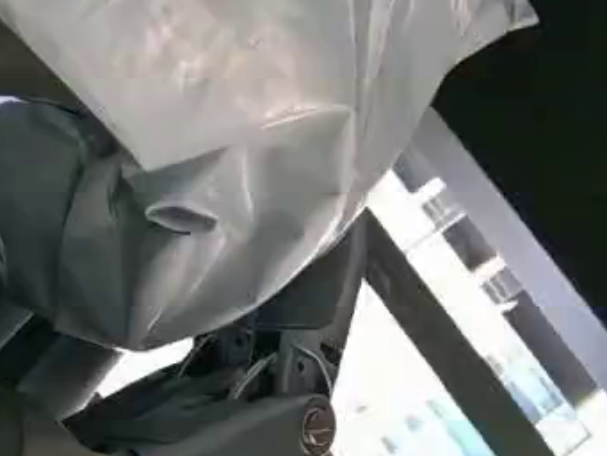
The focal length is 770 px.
what depth is the spot at pixel column 518, row 138 at
0.3 m
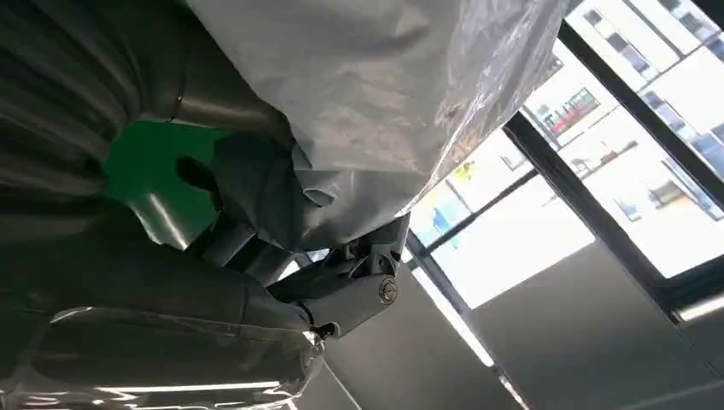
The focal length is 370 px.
what depth is the spot at pixel column 508, row 175 at
2.5 m
